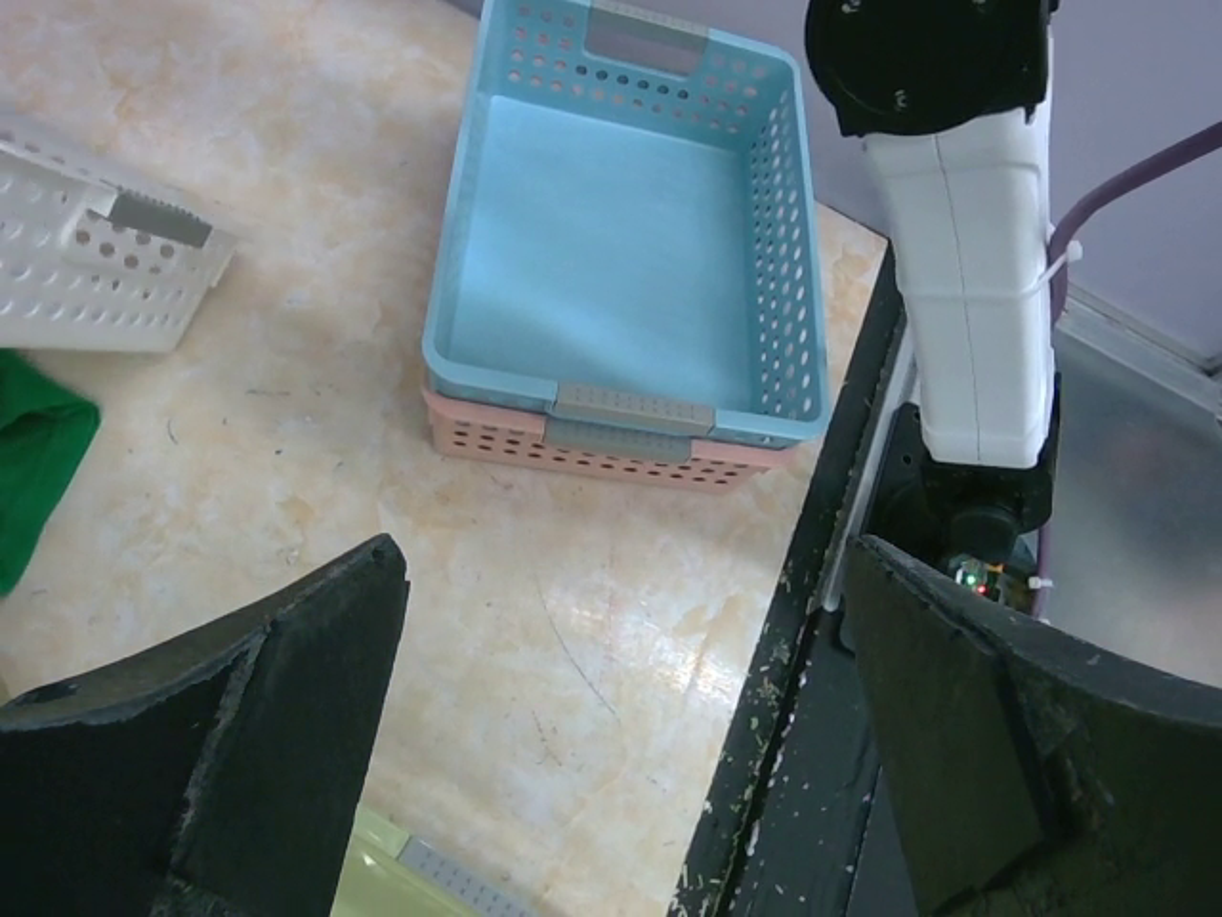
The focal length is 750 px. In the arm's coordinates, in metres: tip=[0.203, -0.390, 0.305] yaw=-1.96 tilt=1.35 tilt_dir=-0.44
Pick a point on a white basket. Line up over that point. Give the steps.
White basket: at (111, 262)
Going straight down, the gripper lands at: (515, 733)
Error right in the image ≈ -0.205 m
Error up in the image ≈ 0.179 m
Image right, in the arm's axes = (cos(yaw), sin(yaw)) = (cos(-1.96), sin(-1.96)) = (-0.379, -0.925)
Image up, in the arm's axes = (-sin(yaw), cos(yaw)) = (0.925, -0.379)
Move = error right × image right + error up × image up = -0.205 × (-0.379, -0.925) + 0.179 × (0.925, -0.379) = (0.243, 0.122) m
Goal = tip + move = (0.203, -0.390) + (0.243, 0.122) = (0.446, -0.268) m
Length of the move = √(0.243² + 0.122²) = 0.272 m
Lined up before moving (within 0.02 m)? 0.272 ≥ 0.02, so no
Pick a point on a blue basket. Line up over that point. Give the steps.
Blue basket: at (625, 281)
Going straight down, the gripper lands at: (515, 733)
Error right in the image ≈ 0.051 m
Error up in the image ≈ 0.285 m
Image right, in the arm's axes = (cos(yaw), sin(yaw)) = (cos(-1.96), sin(-1.96)) = (-0.379, -0.925)
Image up, in the arm's axes = (-sin(yaw), cos(yaw)) = (0.925, -0.379)
Move = error right × image right + error up × image up = 0.051 × (-0.379, -0.925) + 0.285 × (0.925, -0.379) = (0.244, -0.155) m
Goal = tip + move = (0.203, -0.390) + (0.244, -0.155) = (0.447, -0.545) m
Length of the move = √(0.244² + (-0.155)²) = 0.289 m
Lined up before moving (within 0.02 m)? 0.289 ≥ 0.02, so no
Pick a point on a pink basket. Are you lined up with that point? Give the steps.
Pink basket: at (468, 430)
Going straight down, the gripper lands at: (515, 733)
Error right in the image ≈ -0.040 m
Error up in the image ≈ 0.149 m
Image right, in the arm's axes = (cos(yaw), sin(yaw)) = (cos(-1.96), sin(-1.96)) = (-0.379, -0.925)
Image up, in the arm's axes = (-sin(yaw), cos(yaw)) = (0.925, -0.379)
Move = error right × image right + error up × image up = -0.040 × (-0.379, -0.925) + 0.149 × (0.925, -0.379) = (0.153, -0.019) m
Goal = tip + move = (0.203, -0.390) + (0.153, -0.019) = (0.356, -0.409) m
Length of the move = √(0.153² + (-0.019)²) = 0.154 m
Lined up (within 0.02 m)? 0.154 ≥ 0.02, so no
